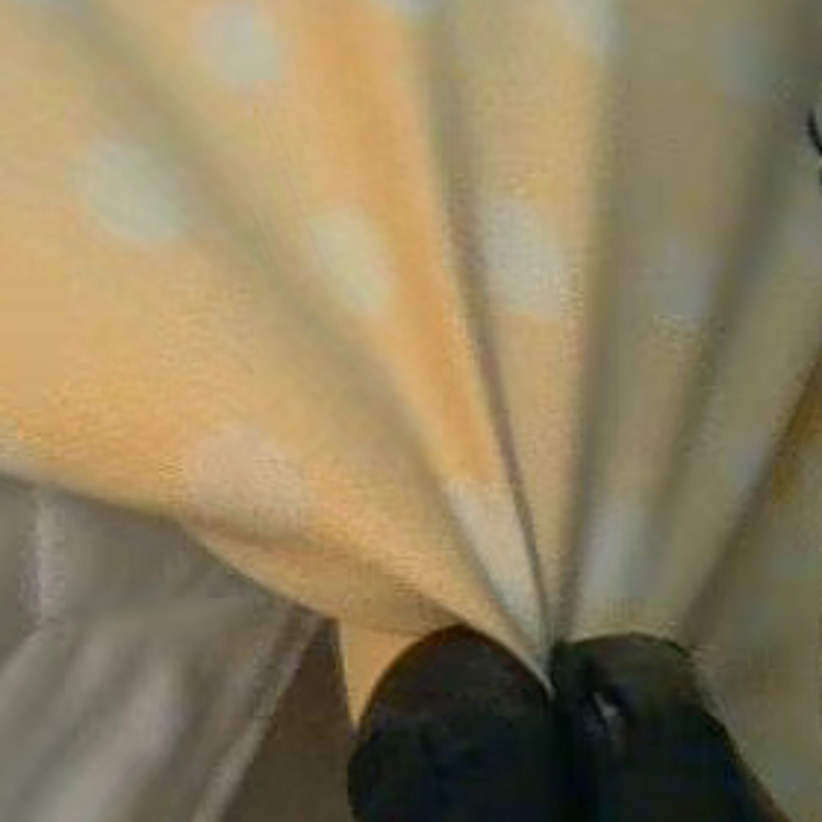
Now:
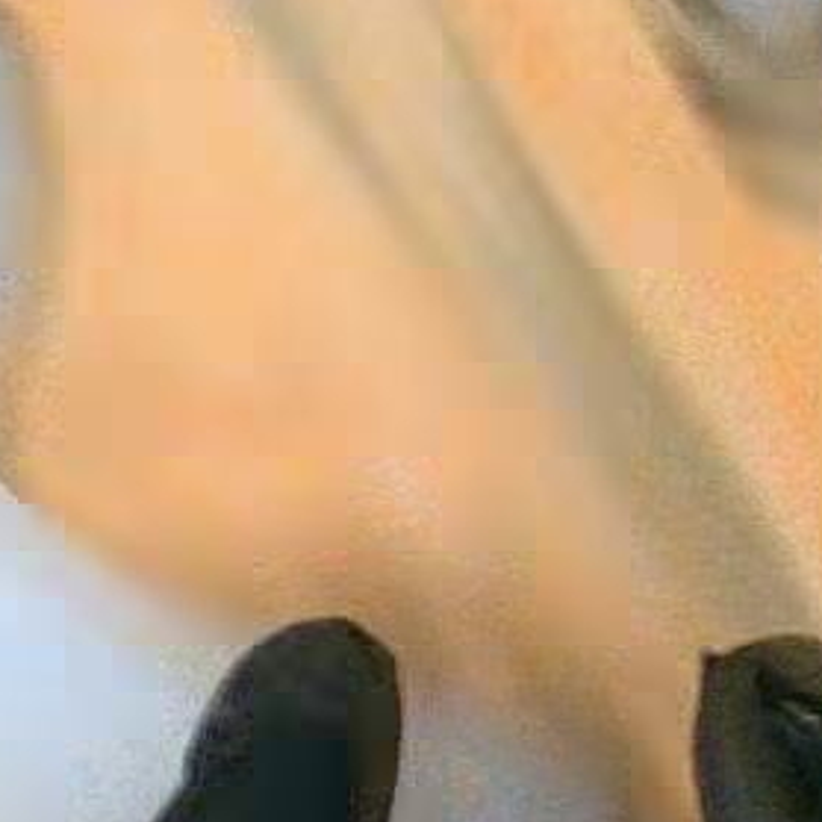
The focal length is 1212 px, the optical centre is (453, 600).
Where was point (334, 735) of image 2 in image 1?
on the gripper
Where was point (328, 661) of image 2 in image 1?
on the gripper
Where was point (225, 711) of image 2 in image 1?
on the gripper
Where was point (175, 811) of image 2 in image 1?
on the gripper
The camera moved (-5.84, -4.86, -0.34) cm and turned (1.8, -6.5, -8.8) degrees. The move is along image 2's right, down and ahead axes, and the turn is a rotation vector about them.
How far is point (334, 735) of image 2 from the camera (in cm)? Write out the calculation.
Same point in image 1: it moves with the camera, so can't triangulate
Depth ≈ 8.1 cm
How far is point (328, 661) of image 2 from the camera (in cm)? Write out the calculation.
Same point in image 1: it moves with the camera, so can't triangulate
Depth ≈ 9.0 cm
